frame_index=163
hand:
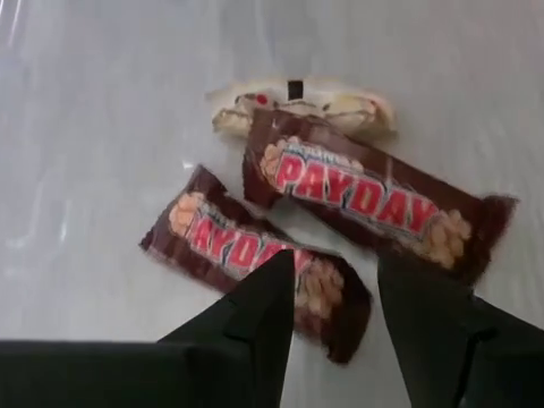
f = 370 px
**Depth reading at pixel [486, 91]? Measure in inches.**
5.9

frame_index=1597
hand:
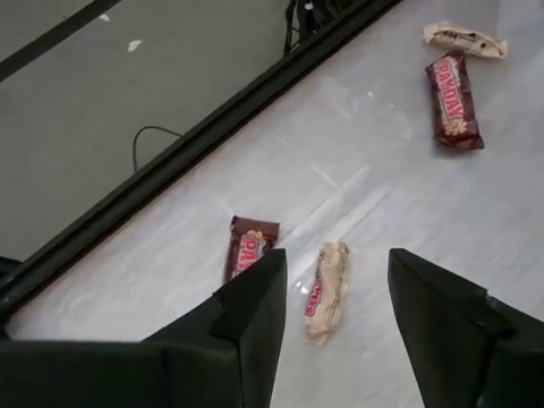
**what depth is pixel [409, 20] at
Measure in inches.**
14.3

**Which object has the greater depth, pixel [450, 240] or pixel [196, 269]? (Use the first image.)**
pixel [196, 269]

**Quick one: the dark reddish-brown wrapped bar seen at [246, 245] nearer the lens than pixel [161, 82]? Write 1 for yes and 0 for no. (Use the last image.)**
1

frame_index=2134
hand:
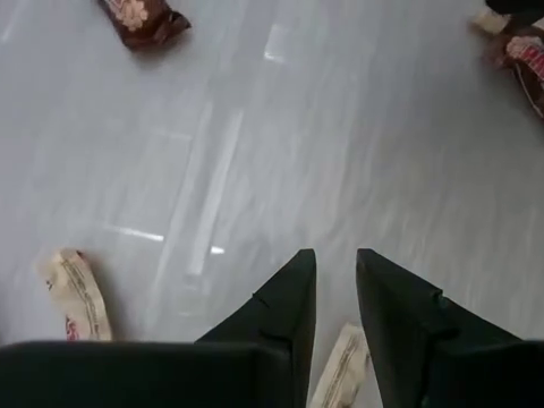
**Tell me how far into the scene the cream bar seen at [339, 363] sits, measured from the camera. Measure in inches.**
7.9

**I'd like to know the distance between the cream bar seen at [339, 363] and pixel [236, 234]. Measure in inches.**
3.8

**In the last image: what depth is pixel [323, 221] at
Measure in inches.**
9.2

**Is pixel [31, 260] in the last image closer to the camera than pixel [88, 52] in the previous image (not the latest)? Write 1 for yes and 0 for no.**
1

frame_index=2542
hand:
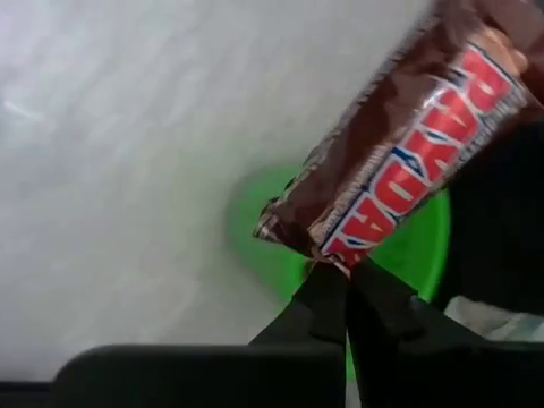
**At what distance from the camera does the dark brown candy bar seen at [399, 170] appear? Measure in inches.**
3.2

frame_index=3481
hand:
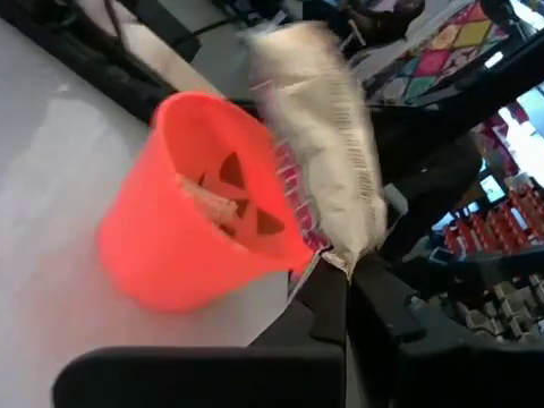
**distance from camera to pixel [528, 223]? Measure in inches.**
121.7

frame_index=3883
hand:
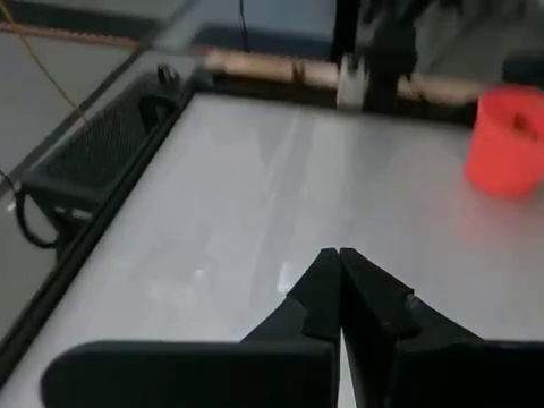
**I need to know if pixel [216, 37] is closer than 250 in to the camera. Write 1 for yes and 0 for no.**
1

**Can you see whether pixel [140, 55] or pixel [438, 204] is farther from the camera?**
pixel [140, 55]

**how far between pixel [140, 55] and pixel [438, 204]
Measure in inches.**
108.9

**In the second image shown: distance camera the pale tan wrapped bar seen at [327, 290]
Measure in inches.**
10.8

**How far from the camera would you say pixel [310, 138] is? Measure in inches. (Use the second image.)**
13.1

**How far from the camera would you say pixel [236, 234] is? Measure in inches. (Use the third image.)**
9.1

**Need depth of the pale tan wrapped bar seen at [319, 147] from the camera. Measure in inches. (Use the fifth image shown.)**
4.0

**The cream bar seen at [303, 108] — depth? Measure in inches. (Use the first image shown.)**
5.8

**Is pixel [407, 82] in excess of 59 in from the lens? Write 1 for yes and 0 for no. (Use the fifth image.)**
1

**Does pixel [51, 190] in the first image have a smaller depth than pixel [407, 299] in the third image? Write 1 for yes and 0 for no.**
0

